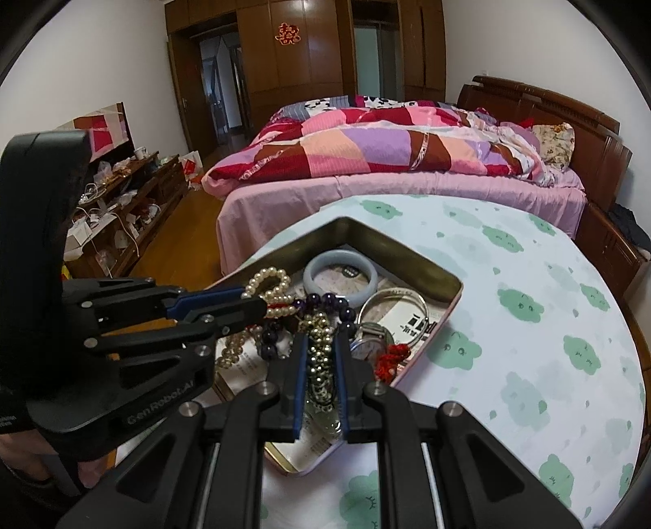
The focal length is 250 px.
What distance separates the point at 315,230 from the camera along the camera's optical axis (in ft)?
0.798

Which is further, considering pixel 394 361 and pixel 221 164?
pixel 221 164

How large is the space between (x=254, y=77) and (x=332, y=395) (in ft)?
11.115

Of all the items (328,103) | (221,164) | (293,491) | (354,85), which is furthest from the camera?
(354,85)

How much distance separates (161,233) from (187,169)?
1195 millimetres

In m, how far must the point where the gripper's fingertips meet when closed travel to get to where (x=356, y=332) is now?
0.043

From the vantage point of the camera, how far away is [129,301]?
11.0cm

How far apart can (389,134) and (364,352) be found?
0.902 meters

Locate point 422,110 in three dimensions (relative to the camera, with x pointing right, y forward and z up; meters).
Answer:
(0.544, 0.994, 0.864)

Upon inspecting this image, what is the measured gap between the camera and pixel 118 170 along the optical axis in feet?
3.620

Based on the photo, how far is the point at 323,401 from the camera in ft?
0.358

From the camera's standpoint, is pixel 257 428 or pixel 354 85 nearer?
pixel 257 428

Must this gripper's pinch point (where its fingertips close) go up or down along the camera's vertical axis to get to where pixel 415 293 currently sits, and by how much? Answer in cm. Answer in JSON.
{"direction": "up", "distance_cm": 2.2}

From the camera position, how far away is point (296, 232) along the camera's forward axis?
1.046ft

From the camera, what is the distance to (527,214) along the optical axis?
1.019 feet

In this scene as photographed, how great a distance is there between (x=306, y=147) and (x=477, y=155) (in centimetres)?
73.4

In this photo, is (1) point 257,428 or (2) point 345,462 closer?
(1) point 257,428

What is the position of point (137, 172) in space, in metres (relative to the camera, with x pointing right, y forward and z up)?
(-1.373, 1.411, 0.802)

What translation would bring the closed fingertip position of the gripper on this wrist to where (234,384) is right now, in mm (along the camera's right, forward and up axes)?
(-65, 42, -45)

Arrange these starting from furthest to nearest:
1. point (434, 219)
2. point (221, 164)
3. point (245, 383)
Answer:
point (221, 164) → point (434, 219) → point (245, 383)

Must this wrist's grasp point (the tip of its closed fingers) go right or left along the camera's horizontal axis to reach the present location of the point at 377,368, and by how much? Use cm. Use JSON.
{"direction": "right", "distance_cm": 3.9}

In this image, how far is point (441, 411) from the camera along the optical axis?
64mm

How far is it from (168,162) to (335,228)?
2.083 meters

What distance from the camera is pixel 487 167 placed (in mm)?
811

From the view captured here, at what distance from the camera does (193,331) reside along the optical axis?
104 mm

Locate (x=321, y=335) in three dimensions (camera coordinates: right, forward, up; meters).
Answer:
(0.002, 0.123, -0.029)

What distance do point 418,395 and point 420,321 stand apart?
0.069 meters
